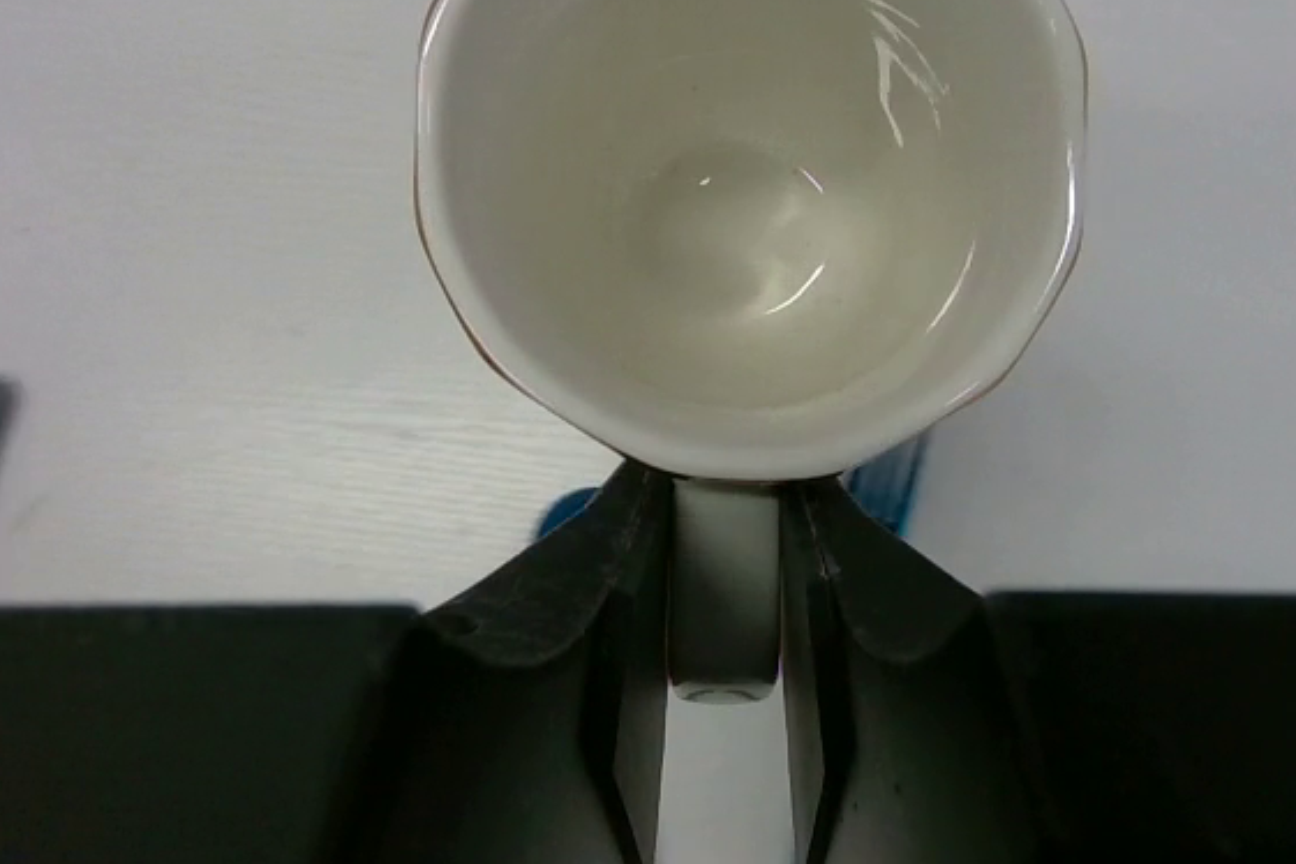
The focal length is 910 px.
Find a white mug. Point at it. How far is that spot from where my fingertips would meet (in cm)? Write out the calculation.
Where the fingertips would meet: pixel (724, 456), depth ≈ 14.9 cm
White mug: pixel (756, 68), depth ≈ 14.3 cm
Forward = object depth - fingertip depth = 14.3 - 14.9 = -0.6 cm
Right of the fingertips ≈ 0.5 cm
Down from the fingertips ≈ -6.2 cm
Distance = √(forward² + right² + down²) = √((-0.6)² + 0.5² + (-6.2)²) = 6.2 cm
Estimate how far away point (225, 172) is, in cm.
30.9
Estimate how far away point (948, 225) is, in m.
0.134
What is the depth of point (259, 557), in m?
0.280
